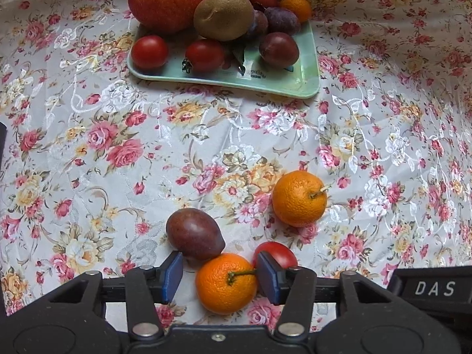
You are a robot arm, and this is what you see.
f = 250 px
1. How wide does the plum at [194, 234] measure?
1.4 inches
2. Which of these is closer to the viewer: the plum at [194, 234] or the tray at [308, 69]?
the plum
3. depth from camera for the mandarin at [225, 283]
6.0 inches
